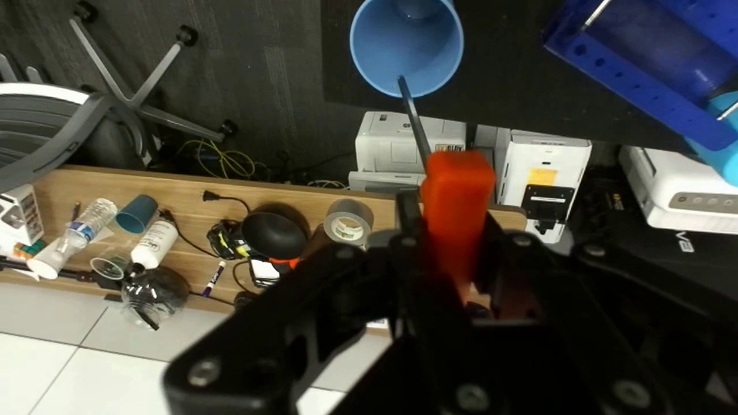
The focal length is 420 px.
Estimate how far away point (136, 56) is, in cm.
169.4
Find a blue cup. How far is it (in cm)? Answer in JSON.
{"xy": [134, 217], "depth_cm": 107.3}
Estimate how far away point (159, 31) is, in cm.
160.2
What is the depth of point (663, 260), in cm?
139.1
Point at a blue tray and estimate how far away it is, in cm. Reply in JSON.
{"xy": [654, 46], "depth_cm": 39.4}
